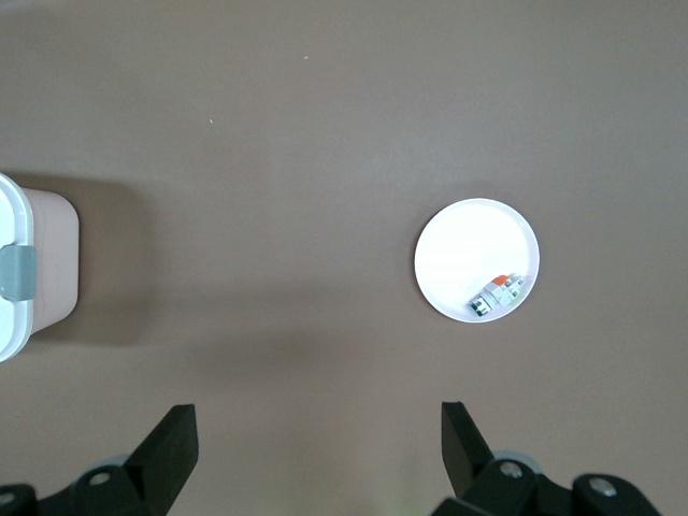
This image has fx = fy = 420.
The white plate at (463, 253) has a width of 18cm.
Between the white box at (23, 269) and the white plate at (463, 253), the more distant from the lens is the white plate.
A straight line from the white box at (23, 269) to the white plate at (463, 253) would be 57cm long.
